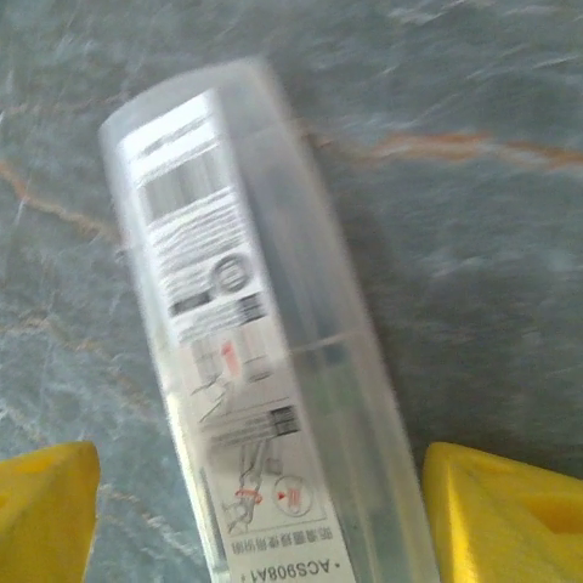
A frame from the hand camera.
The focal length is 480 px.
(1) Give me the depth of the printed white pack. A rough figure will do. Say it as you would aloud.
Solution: ten centimetres
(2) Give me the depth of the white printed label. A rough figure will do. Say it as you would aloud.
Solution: nine centimetres
